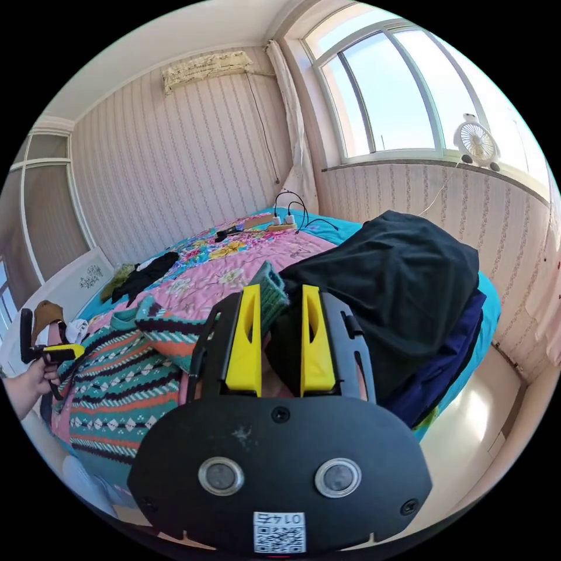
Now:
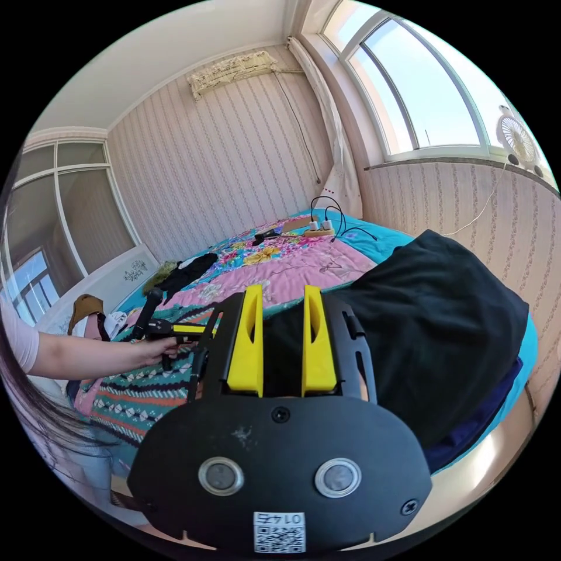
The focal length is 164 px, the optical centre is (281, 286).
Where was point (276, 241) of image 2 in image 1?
[239, 237]
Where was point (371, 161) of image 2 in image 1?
[329, 163]
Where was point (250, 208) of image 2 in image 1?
[209, 207]
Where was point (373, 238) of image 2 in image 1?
[334, 228]
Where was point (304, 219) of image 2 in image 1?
[265, 216]
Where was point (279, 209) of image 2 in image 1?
[238, 208]
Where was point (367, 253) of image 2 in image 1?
[331, 240]
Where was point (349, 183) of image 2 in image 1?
[307, 183]
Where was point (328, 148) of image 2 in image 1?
[288, 150]
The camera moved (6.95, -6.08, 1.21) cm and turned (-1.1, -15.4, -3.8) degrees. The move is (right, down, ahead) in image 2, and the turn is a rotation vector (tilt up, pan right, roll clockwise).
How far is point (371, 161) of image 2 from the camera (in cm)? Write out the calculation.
Same point in image 1: (329, 163)
Lens distortion: too large to triangulate
Estimated depth: about 111.6 cm
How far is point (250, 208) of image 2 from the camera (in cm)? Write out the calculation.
Same point in image 1: (209, 207)
Lens distortion: too large to triangulate
Estimated depth: about 173.4 cm
